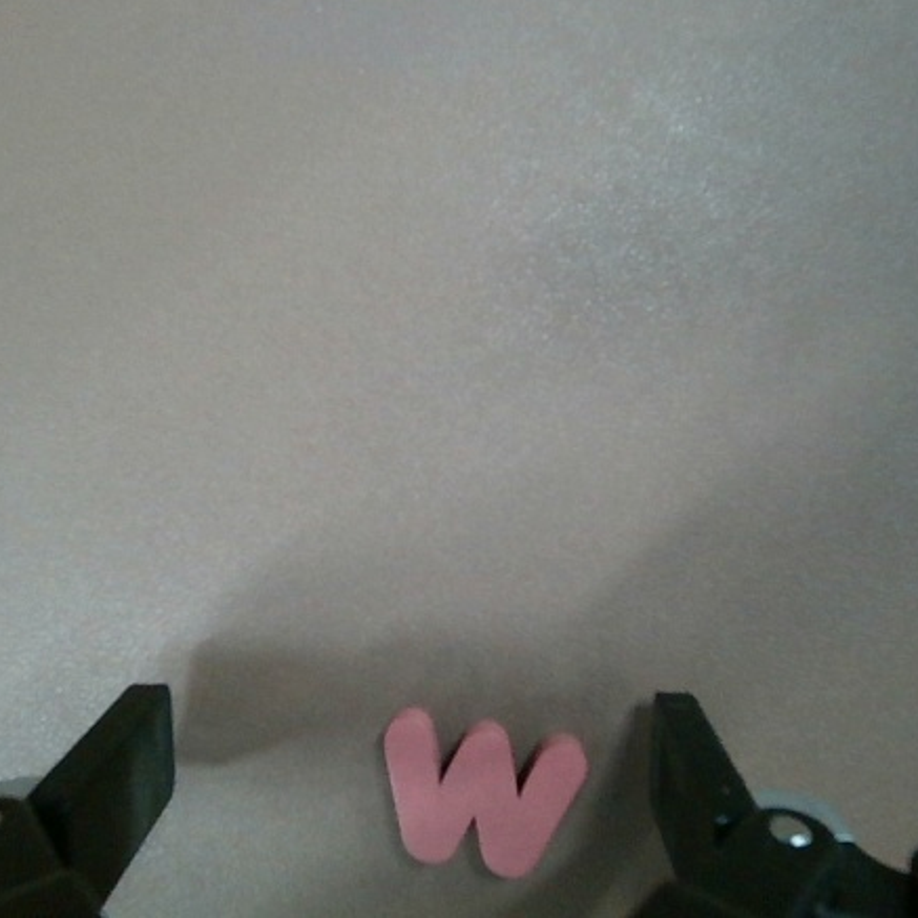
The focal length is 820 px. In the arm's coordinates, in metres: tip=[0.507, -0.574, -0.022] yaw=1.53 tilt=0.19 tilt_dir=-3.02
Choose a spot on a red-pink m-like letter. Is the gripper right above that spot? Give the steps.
Red-pink m-like letter: pixel (482, 793)
Where the gripper would land: (413, 730)
Gap right in the image: about 0.014 m
Gap up in the image: about -0.004 m
Image right, in the arm's axes = (cos(yaw), sin(yaw)) = (cos(1.53), sin(1.53)) = (0.041, 0.999)
Image up, in the arm's axes = (-sin(yaw), cos(yaw)) = (-0.999, 0.041)
Move = gap right * image right + gap up * image up = 0.014 * (0.041, 0.999) + (-0.004) * (-0.999, 0.041) = (0.005, 0.014) m
Goal = tip + move = (0.507, -0.574) + (0.005, 0.014) = (0.512, -0.560) m
Length of the move = sqrt(0.005^2 + 0.014^2) = 0.015 m
Lined up (within 0.02 m)? 0.015 < 0.02, so yes
